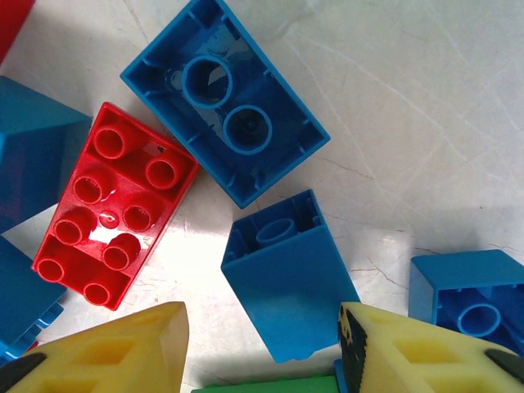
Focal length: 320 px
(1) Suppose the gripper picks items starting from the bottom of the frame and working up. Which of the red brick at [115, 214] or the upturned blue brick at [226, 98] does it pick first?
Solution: the red brick
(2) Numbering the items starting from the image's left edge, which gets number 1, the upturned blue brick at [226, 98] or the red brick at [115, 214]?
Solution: the red brick
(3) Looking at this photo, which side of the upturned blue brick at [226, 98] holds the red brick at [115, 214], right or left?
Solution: left
